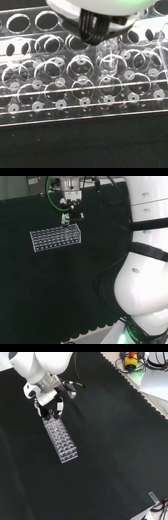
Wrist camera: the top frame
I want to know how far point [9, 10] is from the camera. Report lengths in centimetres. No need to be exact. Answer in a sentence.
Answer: Point [9, 10] lies at roughly 29 centimetres from the camera.
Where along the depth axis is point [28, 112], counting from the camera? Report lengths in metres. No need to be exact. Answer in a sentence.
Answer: From where the picture was taken, point [28, 112] is about 0.22 metres away.
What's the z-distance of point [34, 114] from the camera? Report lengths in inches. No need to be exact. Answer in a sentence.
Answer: Along the camera's viewing axis, point [34, 114] is 9 inches out.
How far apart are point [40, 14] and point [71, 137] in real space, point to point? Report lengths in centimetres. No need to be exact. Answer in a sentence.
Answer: The estimated distance from point [71, 137] to point [40, 14] is 11 centimetres.
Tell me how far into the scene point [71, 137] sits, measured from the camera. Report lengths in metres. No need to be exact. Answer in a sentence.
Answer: The estimated depth of point [71, 137] from the camera is 0.21 metres.
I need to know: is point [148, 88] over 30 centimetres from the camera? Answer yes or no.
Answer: No
